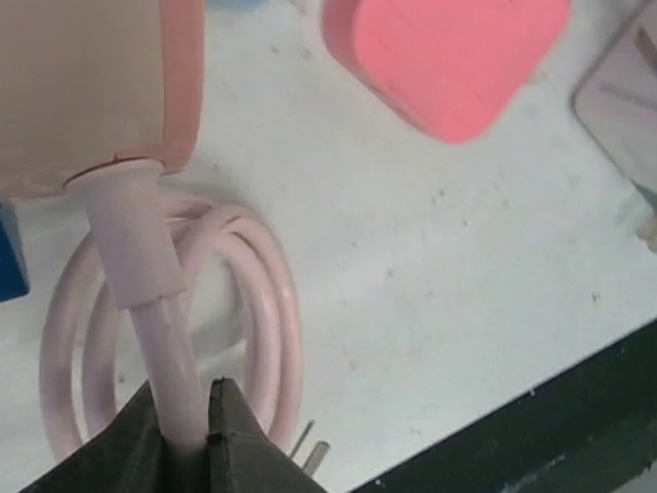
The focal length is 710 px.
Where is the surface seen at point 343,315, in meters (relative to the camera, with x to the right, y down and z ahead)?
(0.004, 0.025, 0.255)

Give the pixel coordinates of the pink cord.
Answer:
(161,298)

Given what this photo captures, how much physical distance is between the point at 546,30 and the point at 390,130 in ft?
0.167

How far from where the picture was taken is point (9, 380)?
0.639 ft

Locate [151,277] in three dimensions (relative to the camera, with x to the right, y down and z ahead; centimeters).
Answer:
(-2.4, 0.4, 9.2)

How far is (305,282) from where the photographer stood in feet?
0.783

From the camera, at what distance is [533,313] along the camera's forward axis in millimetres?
316

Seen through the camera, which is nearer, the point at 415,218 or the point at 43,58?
the point at 43,58

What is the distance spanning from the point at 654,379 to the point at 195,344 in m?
0.279

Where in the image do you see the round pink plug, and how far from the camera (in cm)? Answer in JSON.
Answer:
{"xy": [54, 36], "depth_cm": 7.2}

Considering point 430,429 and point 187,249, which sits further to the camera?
point 430,429

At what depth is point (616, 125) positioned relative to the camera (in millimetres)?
252

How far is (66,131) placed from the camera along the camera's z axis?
0.080m

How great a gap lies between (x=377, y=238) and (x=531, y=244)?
77 mm

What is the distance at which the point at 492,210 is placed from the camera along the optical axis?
0.270 m

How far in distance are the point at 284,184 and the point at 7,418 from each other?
110 mm

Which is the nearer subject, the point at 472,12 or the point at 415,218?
the point at 472,12

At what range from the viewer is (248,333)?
217 millimetres

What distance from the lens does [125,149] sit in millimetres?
84
